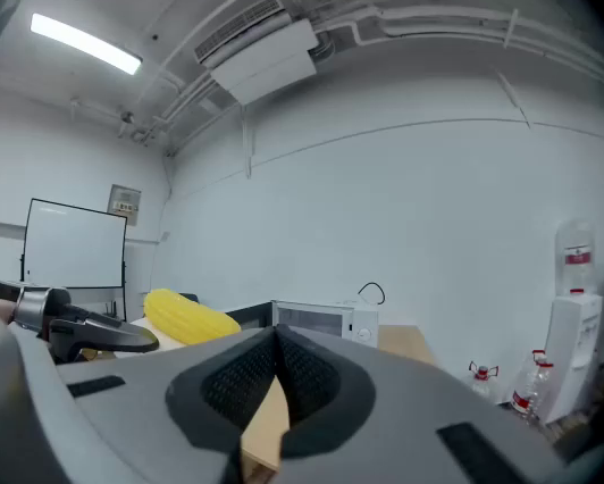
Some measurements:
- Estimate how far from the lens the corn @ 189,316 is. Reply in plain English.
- Close to 0.16m.
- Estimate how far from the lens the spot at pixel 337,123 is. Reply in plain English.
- Close to 1.24m.
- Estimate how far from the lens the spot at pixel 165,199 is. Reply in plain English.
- Close to 2.12m.
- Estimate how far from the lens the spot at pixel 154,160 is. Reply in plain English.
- Close to 1.95m.
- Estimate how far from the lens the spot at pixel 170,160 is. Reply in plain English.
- Close to 2.18m.
